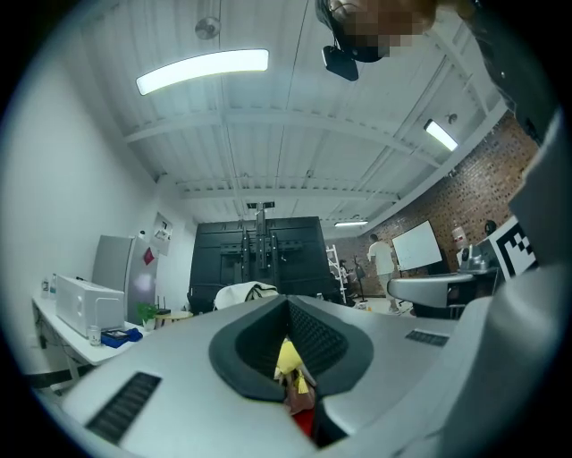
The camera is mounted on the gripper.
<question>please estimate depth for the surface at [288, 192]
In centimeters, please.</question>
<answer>About 288.6 centimeters.</answer>
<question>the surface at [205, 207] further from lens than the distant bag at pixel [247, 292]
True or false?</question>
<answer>True.</answer>
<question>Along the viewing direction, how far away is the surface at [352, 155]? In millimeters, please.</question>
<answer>About 2167 millimeters.</answer>
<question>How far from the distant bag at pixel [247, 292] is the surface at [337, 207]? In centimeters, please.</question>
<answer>About 407.3 centimeters.</answer>
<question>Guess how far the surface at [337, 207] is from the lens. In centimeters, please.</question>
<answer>About 396.1 centimeters.</answer>
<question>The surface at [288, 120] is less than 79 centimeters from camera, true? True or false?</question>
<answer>False.</answer>
